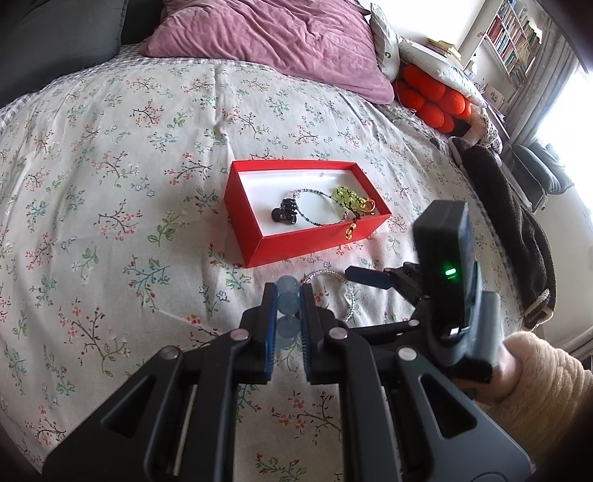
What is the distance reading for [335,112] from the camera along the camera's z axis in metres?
0.430

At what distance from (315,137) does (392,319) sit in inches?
12.49

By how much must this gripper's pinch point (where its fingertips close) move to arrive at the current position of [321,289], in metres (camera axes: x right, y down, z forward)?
(0.036, 0.024, 0.101)

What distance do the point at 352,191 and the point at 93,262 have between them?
30.9 centimetres

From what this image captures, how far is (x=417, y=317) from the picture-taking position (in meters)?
0.136

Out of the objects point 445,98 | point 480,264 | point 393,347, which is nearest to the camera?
point 393,347

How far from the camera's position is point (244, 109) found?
1.089 ft

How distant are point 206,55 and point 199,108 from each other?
28.3 cm

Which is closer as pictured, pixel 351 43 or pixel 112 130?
pixel 112 130

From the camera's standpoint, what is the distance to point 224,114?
314mm

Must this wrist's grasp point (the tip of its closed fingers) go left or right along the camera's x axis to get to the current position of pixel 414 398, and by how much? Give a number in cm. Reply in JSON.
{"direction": "right", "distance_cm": 3.6}

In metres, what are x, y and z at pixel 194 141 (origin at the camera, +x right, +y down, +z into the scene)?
(-0.127, -0.126, 0.277)

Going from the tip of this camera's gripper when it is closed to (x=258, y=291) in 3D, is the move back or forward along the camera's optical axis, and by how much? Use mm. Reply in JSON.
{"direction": "forward", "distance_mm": 77}

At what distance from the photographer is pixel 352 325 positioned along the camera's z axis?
0.720 ft

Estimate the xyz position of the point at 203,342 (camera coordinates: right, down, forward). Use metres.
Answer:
(-0.067, 0.088, 0.160)

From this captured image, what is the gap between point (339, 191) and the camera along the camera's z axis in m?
0.273

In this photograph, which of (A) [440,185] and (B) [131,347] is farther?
(A) [440,185]

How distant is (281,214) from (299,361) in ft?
0.452

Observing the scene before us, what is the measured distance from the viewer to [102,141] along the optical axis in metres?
0.229

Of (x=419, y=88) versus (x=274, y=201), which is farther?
(x=419, y=88)

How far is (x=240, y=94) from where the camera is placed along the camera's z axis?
33.7 centimetres

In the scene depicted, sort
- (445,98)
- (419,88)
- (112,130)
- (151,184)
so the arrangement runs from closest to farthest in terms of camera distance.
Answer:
(151,184) → (112,130) → (445,98) → (419,88)

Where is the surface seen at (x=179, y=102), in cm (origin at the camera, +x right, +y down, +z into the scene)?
(-17.0, -20.6, 28.8)

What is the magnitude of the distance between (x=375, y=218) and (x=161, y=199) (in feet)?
0.784

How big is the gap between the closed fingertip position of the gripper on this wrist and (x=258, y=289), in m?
0.085

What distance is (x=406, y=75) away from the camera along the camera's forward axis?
712 mm

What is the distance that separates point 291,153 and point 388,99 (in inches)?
24.35
